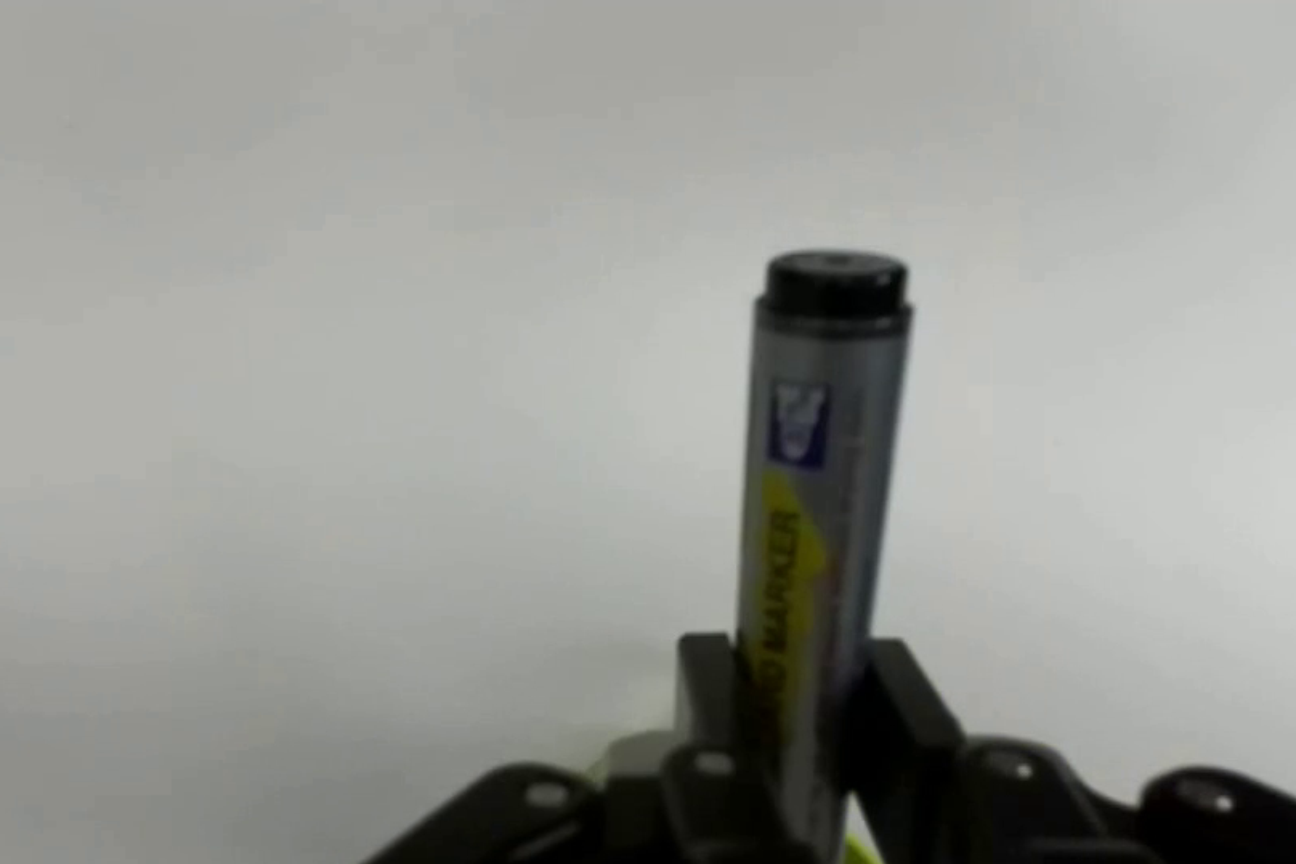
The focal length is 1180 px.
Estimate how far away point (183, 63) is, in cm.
36.0
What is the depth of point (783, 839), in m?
0.107
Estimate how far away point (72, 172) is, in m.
0.358
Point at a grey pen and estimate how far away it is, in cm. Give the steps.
Pixel: (815, 483)
Endpoints: (740, 549), (877, 566)
Span in the image = sqrt((877 - 740)^2 + (566 - 549)^2) = 138 px
True span: about 1.7 cm
Distance = focal length * true span / span in the image = 1180 * 1.7 / 138 = 14.5 cm
